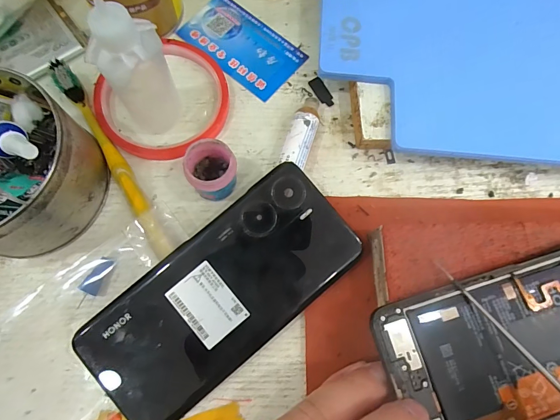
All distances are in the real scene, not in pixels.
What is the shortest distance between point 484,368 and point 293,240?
0.113 meters

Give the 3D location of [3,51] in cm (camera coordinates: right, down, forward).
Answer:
(-19.5, -11.2, 23.5)

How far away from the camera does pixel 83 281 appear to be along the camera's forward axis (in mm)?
201

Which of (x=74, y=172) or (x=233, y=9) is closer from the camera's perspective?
(x=74, y=172)

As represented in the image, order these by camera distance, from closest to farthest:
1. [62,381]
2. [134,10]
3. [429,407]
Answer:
[429,407], [62,381], [134,10]

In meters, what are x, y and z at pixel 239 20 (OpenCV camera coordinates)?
(-0.032, -0.147, 0.262)

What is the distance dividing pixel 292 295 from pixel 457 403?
94 millimetres

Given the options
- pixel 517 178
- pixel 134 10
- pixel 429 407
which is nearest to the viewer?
pixel 429 407

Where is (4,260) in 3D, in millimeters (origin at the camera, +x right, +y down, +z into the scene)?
(-170, 31, 208)

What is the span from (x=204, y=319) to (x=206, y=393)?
0.041 metres

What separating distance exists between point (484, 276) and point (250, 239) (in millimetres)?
128

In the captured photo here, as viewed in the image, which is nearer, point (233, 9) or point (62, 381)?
point (62, 381)

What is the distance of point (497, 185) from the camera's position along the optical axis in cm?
24.1

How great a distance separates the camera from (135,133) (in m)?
0.234

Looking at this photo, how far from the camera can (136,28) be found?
165 mm

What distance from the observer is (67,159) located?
17.3 centimetres

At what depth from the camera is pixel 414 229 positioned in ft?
0.639

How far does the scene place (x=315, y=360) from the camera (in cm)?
20.3

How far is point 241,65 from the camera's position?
251 millimetres

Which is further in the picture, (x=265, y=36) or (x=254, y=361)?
(x=265, y=36)

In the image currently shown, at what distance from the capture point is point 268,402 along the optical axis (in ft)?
0.652

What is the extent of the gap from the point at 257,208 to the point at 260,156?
0.052m

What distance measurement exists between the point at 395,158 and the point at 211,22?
0.567 ft
